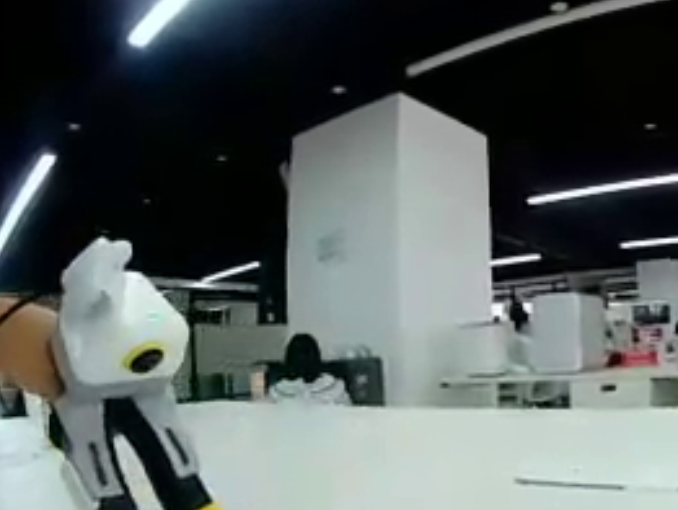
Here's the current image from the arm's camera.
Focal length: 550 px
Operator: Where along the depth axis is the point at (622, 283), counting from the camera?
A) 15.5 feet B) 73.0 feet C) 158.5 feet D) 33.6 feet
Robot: A
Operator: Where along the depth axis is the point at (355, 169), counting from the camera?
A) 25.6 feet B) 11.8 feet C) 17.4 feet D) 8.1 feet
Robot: B
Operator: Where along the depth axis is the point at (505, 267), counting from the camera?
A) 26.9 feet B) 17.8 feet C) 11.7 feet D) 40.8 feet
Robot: B
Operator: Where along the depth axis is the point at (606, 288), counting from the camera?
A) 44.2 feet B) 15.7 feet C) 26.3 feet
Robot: B
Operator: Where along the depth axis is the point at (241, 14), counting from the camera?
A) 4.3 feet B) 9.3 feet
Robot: B
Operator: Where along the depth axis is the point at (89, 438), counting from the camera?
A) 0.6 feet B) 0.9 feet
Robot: B
